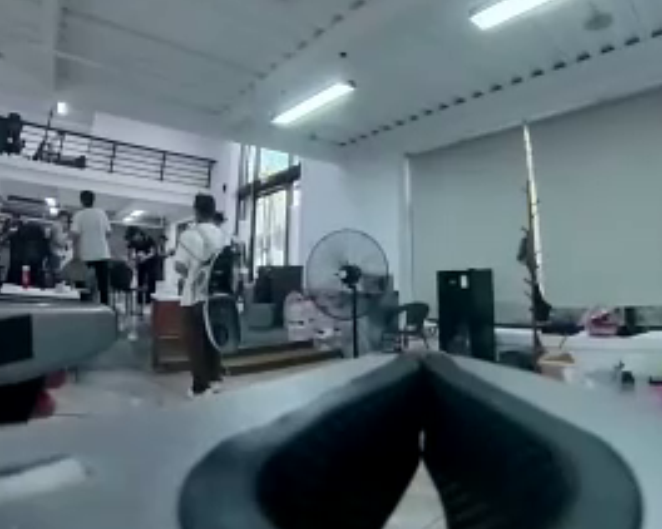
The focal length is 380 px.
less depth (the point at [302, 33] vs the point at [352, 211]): The point at [302, 33]
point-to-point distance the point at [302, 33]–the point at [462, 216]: 8.7ft
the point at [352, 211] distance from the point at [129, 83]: 10.7ft
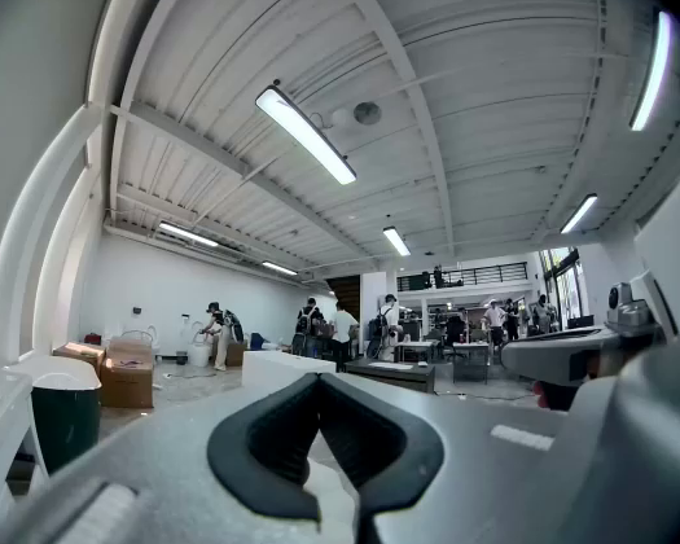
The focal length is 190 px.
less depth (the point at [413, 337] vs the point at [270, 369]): The point at [270, 369]
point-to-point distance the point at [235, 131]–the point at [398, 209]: 7.5ft
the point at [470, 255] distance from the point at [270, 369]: 14.8ft
